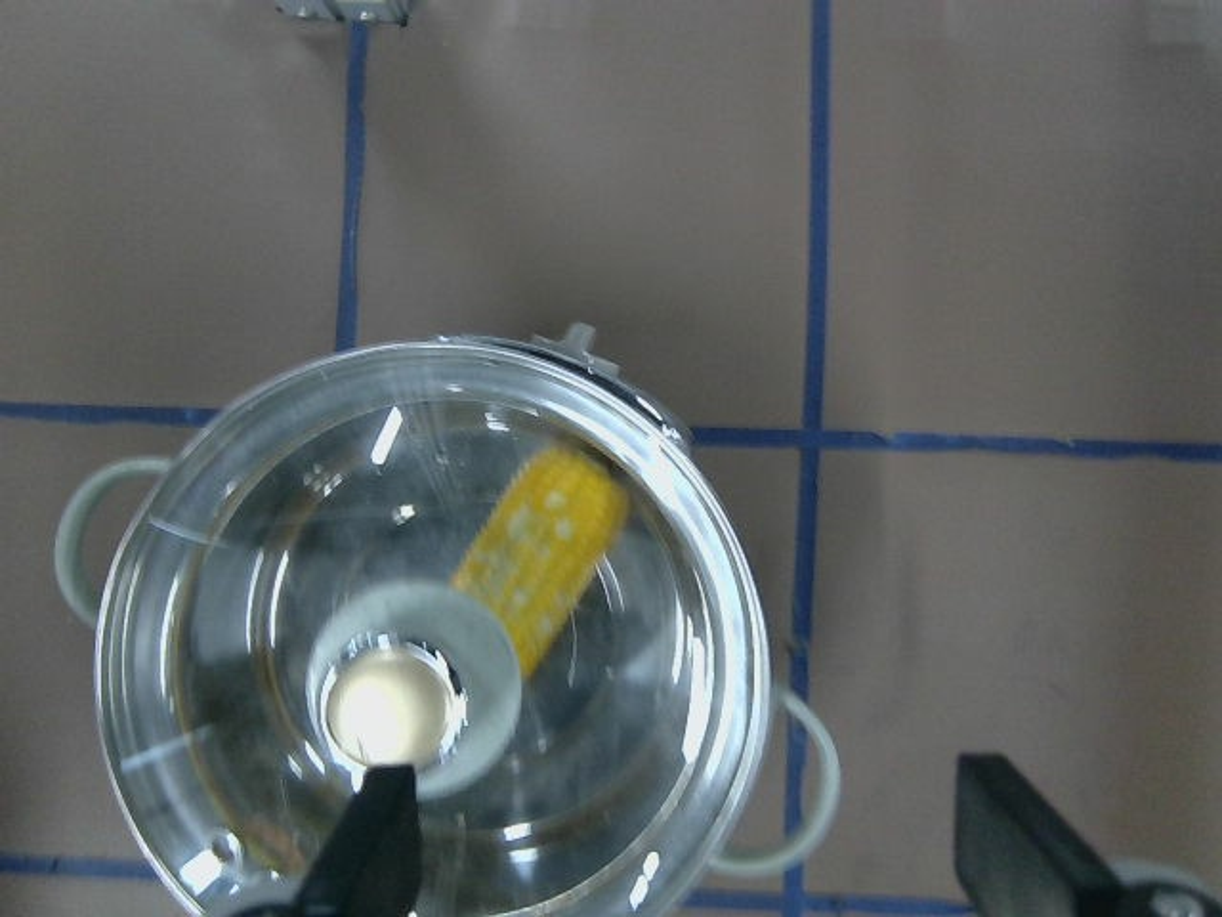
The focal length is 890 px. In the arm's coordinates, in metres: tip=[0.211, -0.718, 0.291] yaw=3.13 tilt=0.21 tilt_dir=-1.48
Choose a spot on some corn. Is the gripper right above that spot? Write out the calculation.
Corn: pixel (527, 564)
Going straight down, the gripper lands at: (657, 638)
Gap right in the image ≈ -0.052 m
Gap up in the image ≈ 0.035 m
Image right, in the arm's axes = (cos(yaw), sin(yaw)) = (cos(3.13), sin(3.13)) = (-1.000, 0.012)
Image up, in the arm's axes = (-sin(yaw), cos(yaw)) = (-0.012, -1.000)
Move = gap right * image right + gap up * image up = -0.052 * (-1.000, 0.012) + 0.035 * (-0.012, -1.000) = (0.052, -0.036) m
Target = tip + move = (0.211, -0.718) + (0.052, -0.036) = (0.263, -0.754) m
Length of the move = sqrt(0.052^2 + (-0.036)^2) = 0.063 m
Lined up (within 0.02 m)? 0.063 >= 0.02, so no
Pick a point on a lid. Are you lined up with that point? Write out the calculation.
Lid: pixel (430, 554)
Going straight down, the gripper lands at: (657, 638)
Gap right in the image ≈ -0.105 m
Gap up in the image ≈ 0.040 m
Image right, in the arm's axes = (cos(yaw), sin(yaw)) = (cos(3.13), sin(3.13)) = (-1.000, 0.012)
Image up, in the arm's axes = (-sin(yaw), cos(yaw)) = (-0.012, -1.000)
Move = gap right * image right + gap up * image up = -0.105 * (-1.000, 0.012) + 0.040 * (-0.012, -1.000) = (0.105, -0.041) m
Target = tip + move = (0.211, -0.718) + (0.105, -0.041) = (0.316, -0.759) m
Length of the move = sqrt(0.105^2 + (-0.041)^2) = 0.113 m
Lined up (within 0.02 m)? 0.113 >= 0.02, so no
